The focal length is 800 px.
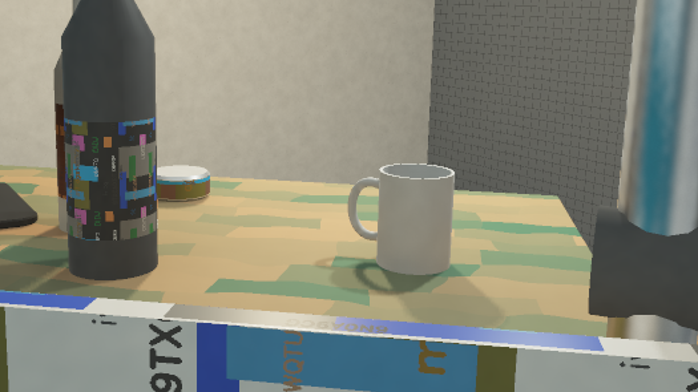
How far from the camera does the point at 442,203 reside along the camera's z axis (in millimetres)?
812

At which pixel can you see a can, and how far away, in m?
(182,184), 1.071 m

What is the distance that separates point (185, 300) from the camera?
0.731 m

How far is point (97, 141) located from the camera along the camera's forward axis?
0.743 metres

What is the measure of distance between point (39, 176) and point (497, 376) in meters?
1.005

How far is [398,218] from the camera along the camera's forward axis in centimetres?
81.3

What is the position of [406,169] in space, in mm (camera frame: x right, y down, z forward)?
(62, -29, 871)

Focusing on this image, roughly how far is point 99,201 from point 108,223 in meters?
0.024

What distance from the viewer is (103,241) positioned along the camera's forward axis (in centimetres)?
76.6

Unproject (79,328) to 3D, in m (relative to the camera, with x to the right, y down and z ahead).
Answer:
(-0.131, 0.064, 0.388)

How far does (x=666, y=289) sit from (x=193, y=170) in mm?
772

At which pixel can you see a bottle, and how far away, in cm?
(109,130), 74.2 cm

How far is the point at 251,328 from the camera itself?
0.377 meters

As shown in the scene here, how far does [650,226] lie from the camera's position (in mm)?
465

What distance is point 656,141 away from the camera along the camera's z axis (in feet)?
1.517

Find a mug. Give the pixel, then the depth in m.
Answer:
(410, 217), 0.808 m
